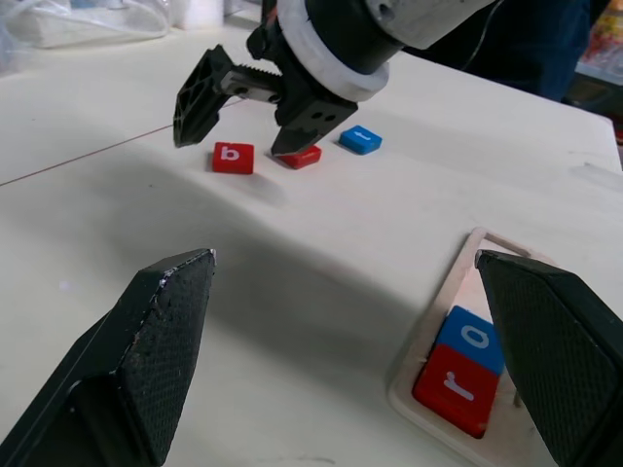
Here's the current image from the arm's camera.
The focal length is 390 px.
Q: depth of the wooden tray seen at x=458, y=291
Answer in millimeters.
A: The distance from the camera to the wooden tray seen at x=458, y=291 is 228 millimeters.
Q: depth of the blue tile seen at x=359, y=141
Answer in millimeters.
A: The distance from the camera to the blue tile seen at x=359, y=141 is 351 millimeters.
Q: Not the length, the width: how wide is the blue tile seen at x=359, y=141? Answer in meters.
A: From the image, the width of the blue tile seen at x=359, y=141 is estimated at 0.035 meters.
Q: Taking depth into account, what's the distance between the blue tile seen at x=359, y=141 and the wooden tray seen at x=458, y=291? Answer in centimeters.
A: The real-world distance between the blue tile seen at x=359, y=141 and the wooden tray seen at x=458, y=291 is approximately 17.6 centimeters.
